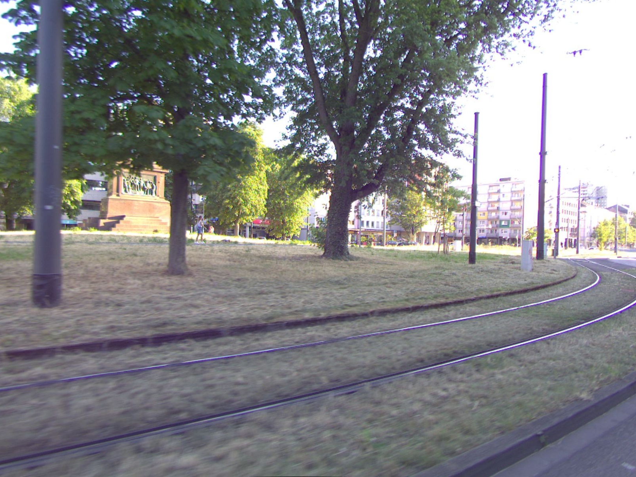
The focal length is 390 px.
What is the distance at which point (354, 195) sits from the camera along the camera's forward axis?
639 inches

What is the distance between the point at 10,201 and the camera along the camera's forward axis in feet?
132

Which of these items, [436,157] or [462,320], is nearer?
[462,320]

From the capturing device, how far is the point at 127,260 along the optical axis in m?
11.2

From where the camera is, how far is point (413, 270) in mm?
12308

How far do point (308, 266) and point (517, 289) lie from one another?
19.6 ft

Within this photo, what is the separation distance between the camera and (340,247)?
1682 centimetres

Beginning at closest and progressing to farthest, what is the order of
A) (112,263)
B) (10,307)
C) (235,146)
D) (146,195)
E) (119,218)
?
1. (10,307)
2. (235,146)
3. (112,263)
4. (119,218)
5. (146,195)

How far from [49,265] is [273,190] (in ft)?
184

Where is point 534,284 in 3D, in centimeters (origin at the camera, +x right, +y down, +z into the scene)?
(674, 140, 1255)

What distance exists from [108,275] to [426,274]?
8383 millimetres

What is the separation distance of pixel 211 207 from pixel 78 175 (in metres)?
46.1

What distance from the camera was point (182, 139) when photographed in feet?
26.1

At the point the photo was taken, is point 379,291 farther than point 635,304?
No

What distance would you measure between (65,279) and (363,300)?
6080 millimetres

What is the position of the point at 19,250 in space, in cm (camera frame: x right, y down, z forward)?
(-949, 36, 1203)

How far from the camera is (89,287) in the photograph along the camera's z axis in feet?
22.9

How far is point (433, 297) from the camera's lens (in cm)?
878

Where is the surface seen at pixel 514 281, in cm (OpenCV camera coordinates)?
(596, 126, 1218)

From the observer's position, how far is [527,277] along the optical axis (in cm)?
1339

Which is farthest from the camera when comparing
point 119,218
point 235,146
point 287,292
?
point 119,218

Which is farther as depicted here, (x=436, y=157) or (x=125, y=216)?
(x=125, y=216)

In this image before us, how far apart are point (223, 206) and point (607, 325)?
4998 cm
